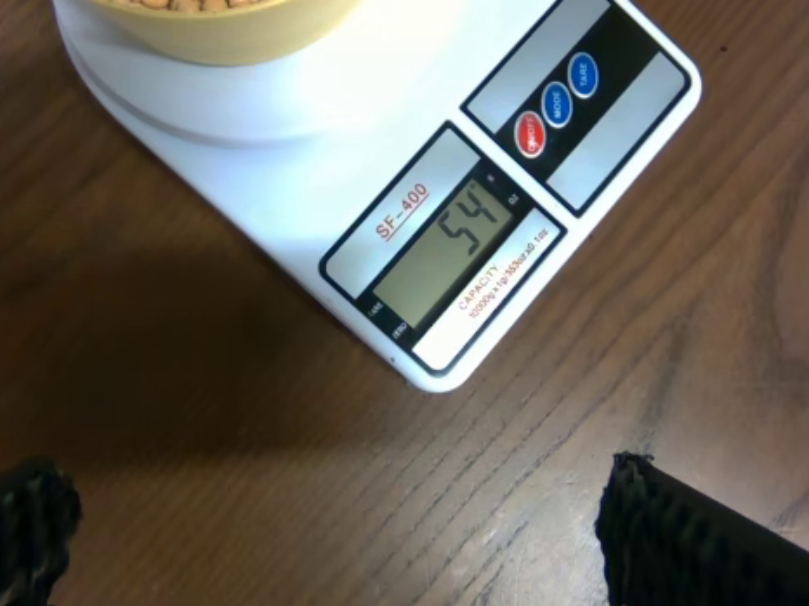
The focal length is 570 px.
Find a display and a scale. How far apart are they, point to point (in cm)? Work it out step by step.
Display: at (471, 219), depth ≈ 18.8 cm
Scale: at (417, 155), depth ≈ 18.7 cm
Gap across the image ≈ 2.8 cm
Depth gap = 18.8 − 18.7 = 0.1 cm
Straight-line distance = √(gap across the image² + depth gap²) = √(2.8² + 0.1²) = 2.8 cm
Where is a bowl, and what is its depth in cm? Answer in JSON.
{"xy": [243, 35], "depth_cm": 14.8}
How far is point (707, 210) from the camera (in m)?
0.205
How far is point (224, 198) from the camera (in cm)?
18.4
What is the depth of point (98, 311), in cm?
20.1
